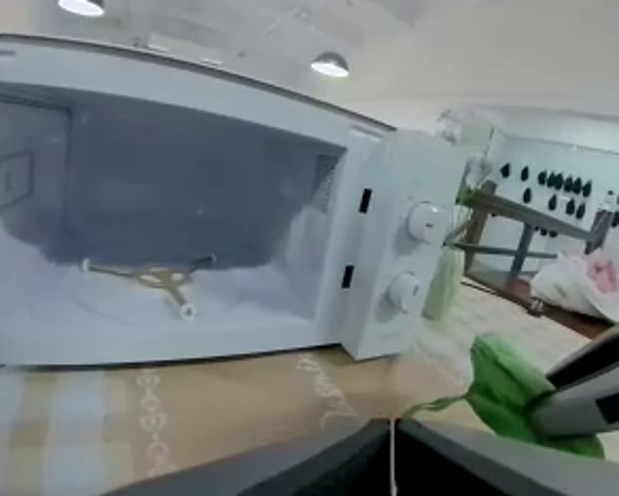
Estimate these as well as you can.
| cloth (x, y) | (503, 384) |
